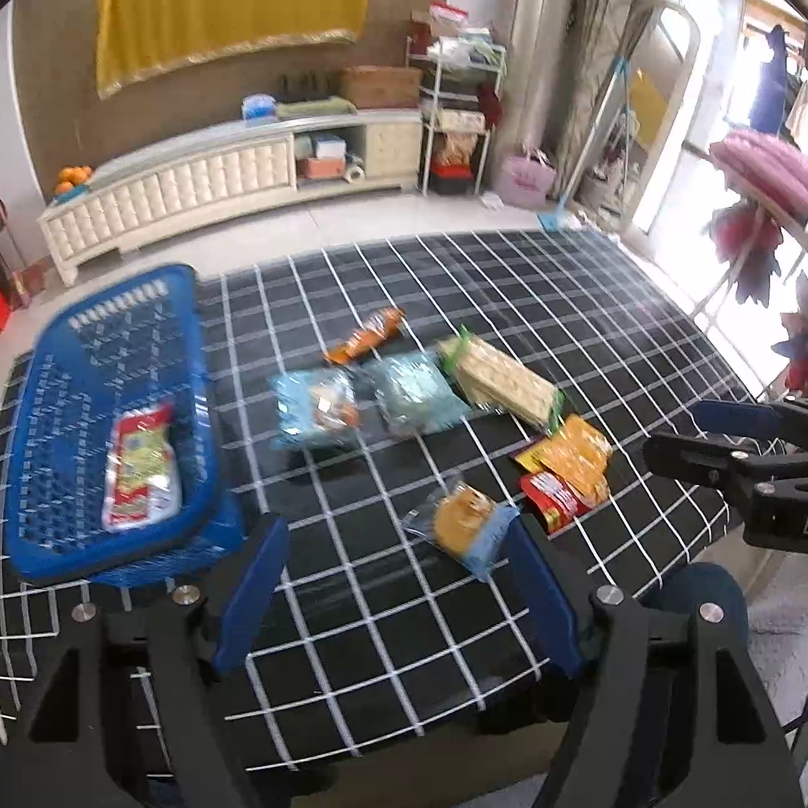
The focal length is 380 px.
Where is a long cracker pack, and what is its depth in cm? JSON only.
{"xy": [498, 379], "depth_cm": 34.7}
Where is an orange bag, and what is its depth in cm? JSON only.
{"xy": [576, 453], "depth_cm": 32.3}
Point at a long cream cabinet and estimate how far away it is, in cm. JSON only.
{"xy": [191, 186], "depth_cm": 110.0}
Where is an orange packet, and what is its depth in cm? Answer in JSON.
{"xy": [364, 335], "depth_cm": 37.1}
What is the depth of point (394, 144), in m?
1.31
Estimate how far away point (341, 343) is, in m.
0.39
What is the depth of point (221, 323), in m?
0.40
